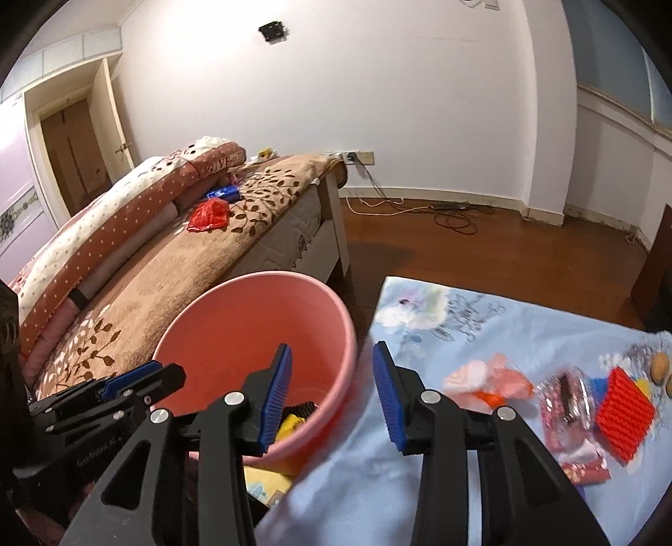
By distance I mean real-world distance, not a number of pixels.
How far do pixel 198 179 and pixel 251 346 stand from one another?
0.506m

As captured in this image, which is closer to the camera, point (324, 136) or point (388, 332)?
point (388, 332)

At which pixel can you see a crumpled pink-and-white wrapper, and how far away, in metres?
[483,378], 0.163 metres

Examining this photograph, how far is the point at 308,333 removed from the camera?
326mm

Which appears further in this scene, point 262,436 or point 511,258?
point 511,258

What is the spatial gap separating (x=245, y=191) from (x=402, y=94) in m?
1.166

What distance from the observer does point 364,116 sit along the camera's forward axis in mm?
1311

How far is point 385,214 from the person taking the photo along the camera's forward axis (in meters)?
1.476

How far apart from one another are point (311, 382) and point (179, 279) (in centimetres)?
28.4

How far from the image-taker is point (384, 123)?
130.3 cm

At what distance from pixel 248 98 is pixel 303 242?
1.448m

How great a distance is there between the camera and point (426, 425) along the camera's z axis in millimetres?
68

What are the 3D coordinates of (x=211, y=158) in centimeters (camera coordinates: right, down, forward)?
(-34.0, -35.5, 60.2)

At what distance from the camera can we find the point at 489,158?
1.203 m

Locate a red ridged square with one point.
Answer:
(626, 414)

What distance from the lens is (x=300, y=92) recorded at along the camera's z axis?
1298mm

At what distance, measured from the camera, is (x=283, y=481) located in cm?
31.3

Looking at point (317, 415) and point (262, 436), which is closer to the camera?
point (262, 436)

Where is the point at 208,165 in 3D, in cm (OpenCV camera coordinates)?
(-34.3, -32.7, 59.5)

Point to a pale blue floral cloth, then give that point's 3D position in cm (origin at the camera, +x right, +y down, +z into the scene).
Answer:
(483,332), at (15.4, 4.8, 23.1)
